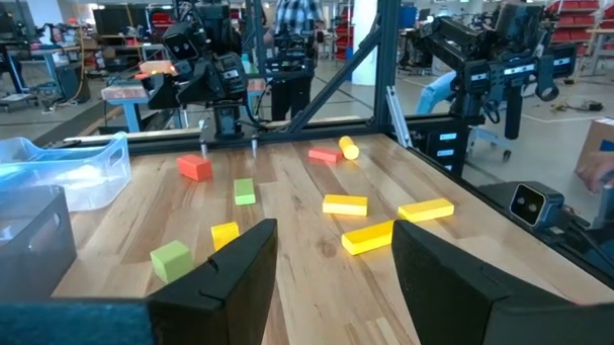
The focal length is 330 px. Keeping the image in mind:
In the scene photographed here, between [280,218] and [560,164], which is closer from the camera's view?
[280,218]

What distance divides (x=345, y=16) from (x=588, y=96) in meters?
3.191

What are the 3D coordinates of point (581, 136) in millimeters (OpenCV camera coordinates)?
(2854, -379, 3347)

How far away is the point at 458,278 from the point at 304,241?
34.4cm

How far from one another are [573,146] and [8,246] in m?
4.021

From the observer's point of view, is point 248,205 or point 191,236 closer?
point 191,236

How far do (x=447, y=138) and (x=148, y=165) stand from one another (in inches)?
28.25

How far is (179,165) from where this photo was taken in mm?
597

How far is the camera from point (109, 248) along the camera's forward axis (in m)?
0.400

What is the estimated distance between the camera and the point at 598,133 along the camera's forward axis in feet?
9.042

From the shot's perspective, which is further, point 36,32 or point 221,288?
point 36,32

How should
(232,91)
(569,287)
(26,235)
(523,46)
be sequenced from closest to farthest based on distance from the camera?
1. (26,235)
2. (569,287)
3. (232,91)
4. (523,46)

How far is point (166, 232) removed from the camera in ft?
1.410

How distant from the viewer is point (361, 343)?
0.270m

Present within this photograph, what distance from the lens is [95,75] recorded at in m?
3.840

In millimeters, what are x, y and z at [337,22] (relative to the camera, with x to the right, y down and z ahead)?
(389, -1919, 4222)

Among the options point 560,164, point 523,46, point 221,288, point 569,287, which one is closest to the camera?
point 221,288

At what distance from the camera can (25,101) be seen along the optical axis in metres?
3.846

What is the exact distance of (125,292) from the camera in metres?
0.330

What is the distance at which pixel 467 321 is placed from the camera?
0.218 ft

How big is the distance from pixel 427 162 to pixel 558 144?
3.378 meters

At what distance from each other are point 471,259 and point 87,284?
0.391 meters

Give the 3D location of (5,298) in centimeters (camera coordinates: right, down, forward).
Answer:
(-26.1, 11.0, 28.2)
